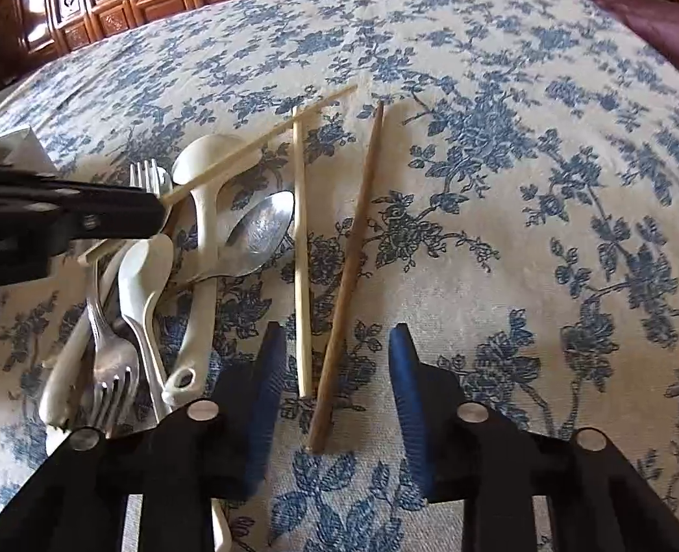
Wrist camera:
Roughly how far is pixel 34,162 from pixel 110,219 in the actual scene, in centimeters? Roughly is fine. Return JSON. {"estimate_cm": 19}
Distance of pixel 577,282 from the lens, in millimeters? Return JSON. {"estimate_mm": 143}
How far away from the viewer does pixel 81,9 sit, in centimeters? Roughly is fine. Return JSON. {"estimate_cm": 108}
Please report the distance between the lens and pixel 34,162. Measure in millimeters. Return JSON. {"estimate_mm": 223}
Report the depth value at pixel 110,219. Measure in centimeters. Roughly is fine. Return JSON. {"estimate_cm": 12}
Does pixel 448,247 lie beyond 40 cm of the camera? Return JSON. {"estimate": false}
